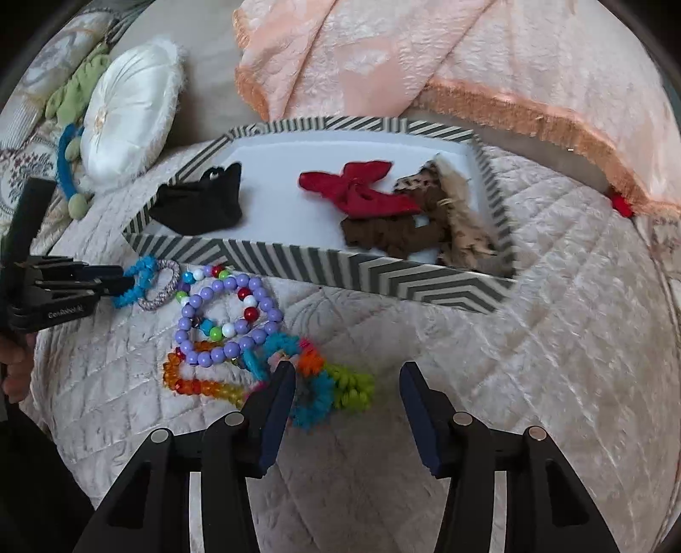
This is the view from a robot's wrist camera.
**Question:** How far away from the viewer does the surface at x=326, y=138 sit?
**Answer:** Around 0.288 m

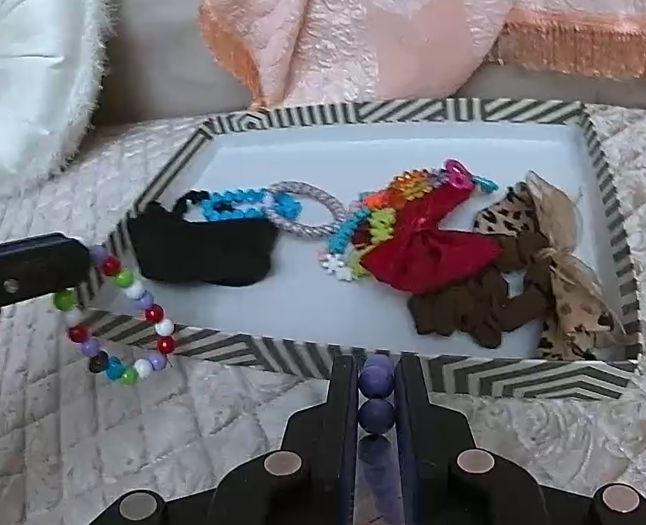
**Question:** How far away from the viewer does the surface at x=207, y=284 sit?
**Answer:** Around 0.308 m

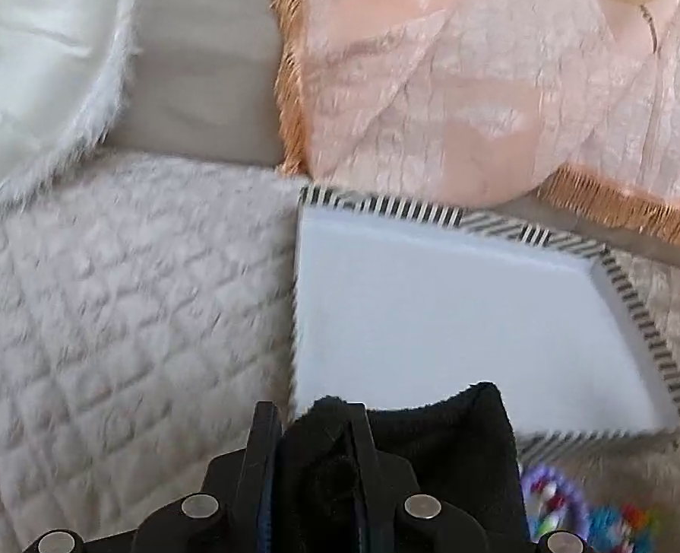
**Question:** How far away from the viewer does the surface at x=615, y=533 sit?
**Answer:** Around 0.228 m

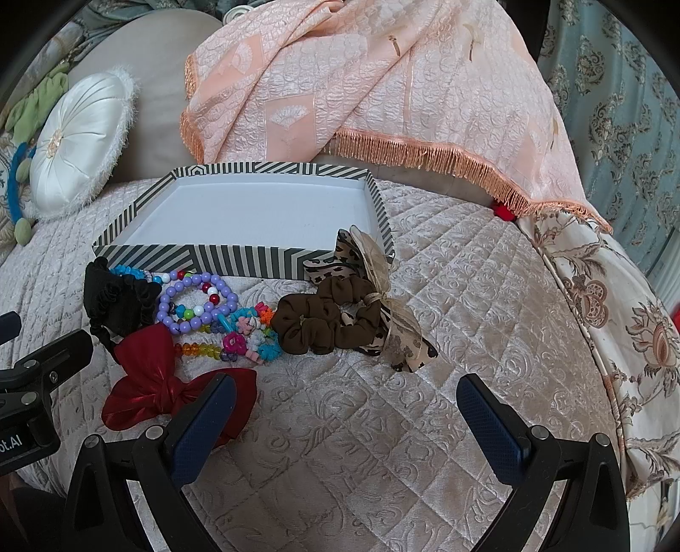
**Question:** How far away from the viewer does the surface at x=441, y=165 sit?
**Answer:** Around 0.402 m

